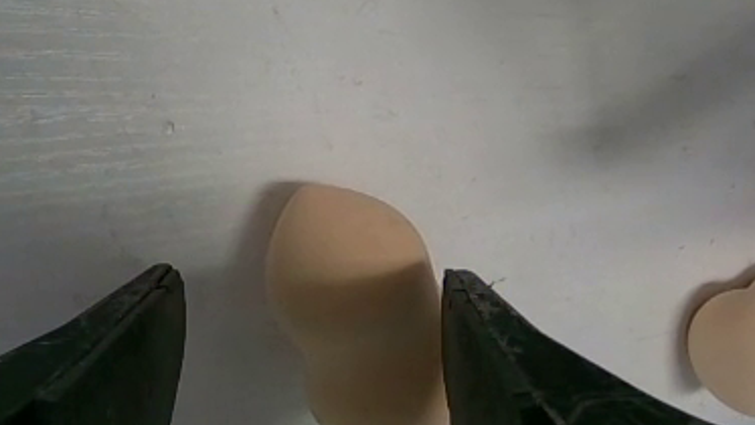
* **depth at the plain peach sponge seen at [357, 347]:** 15.3 cm
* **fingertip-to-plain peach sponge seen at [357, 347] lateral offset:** 0.9 cm to the right
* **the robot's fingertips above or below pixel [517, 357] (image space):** above
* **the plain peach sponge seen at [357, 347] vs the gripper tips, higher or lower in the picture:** lower
